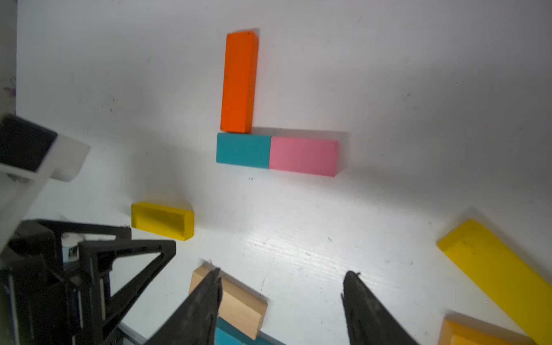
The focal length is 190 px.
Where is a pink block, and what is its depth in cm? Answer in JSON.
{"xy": [303, 155], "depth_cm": 16.1}
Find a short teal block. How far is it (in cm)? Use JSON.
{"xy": [244, 149], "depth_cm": 18.0}
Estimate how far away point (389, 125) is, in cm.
15.2
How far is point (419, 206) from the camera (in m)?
0.15
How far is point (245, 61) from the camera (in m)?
0.18
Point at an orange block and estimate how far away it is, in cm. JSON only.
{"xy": [238, 82], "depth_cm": 17.9}
